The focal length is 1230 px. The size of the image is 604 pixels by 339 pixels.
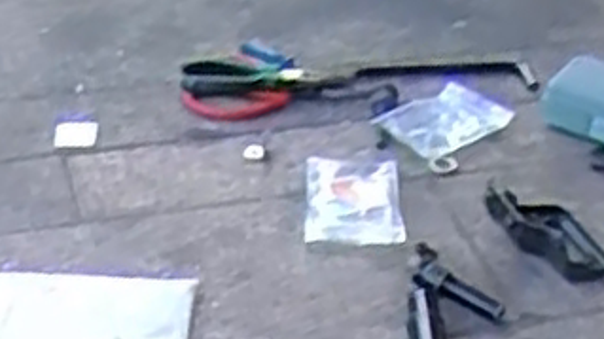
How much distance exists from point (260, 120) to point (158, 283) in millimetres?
243

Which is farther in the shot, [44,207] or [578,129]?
[578,129]

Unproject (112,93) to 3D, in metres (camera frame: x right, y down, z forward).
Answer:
(-0.170, -0.068, 1.121)

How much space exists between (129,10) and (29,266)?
1.326 ft

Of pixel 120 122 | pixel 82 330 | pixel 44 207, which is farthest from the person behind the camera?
pixel 120 122

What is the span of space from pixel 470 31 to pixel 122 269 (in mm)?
501

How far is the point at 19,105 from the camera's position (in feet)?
3.640

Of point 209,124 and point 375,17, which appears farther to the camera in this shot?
point 375,17

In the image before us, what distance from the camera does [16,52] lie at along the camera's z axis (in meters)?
1.166

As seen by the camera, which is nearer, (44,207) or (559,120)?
(44,207)

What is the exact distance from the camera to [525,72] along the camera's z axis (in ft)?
3.954

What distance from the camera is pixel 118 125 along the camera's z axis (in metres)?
1.085

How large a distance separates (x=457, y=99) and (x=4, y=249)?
0.431 metres

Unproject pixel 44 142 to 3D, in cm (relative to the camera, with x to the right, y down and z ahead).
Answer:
(-21.6, -2.2, 104.9)

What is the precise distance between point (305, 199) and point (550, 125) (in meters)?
0.254

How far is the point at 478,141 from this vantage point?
3.575 feet

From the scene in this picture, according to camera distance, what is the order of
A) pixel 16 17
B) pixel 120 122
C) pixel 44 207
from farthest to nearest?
pixel 16 17 > pixel 120 122 > pixel 44 207

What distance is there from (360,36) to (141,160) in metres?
0.324

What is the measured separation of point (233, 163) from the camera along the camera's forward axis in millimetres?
1053

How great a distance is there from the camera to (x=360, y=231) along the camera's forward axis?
3.198 feet

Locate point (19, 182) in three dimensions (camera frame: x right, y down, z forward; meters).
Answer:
(-0.228, 0.011, 1.008)

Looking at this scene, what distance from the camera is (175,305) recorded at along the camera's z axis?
2.896 feet

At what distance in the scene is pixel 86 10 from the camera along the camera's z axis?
125.1cm
